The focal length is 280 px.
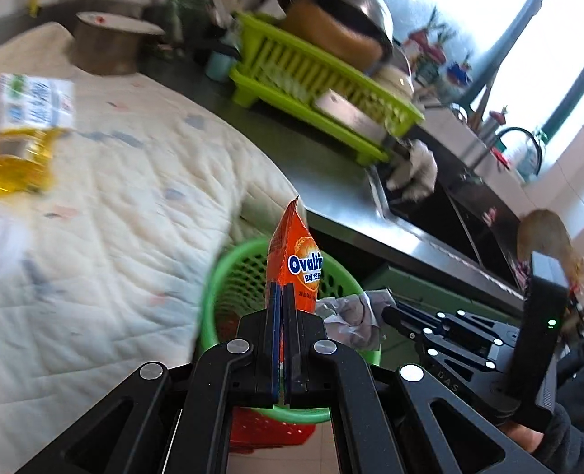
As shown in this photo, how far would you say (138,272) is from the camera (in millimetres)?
211

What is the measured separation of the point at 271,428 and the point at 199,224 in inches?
17.46

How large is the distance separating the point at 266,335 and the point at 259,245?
1.025 ft

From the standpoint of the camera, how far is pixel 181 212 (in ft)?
0.89

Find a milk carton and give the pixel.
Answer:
(39, 103)

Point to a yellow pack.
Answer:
[21, 164]

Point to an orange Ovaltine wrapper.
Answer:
[295, 261]

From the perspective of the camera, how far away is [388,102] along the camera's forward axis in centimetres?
47.7

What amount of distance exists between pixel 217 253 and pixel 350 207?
0.26 metres

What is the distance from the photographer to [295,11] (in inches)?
15.52

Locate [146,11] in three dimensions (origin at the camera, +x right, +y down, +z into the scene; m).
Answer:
(-0.318, -0.492, 0.395)

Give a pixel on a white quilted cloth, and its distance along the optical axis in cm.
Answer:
[109, 209], 22.7 cm

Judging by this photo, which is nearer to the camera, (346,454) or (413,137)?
(346,454)

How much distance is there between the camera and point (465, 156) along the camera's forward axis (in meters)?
0.88

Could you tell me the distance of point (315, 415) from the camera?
0.27 metres

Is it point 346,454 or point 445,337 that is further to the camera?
point 445,337

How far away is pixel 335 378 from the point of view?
69 millimetres

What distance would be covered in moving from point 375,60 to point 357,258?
396 millimetres

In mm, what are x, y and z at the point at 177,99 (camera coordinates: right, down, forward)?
(-196, -235, 408)

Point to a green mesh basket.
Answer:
(231, 285)

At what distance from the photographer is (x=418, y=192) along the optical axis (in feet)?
1.82
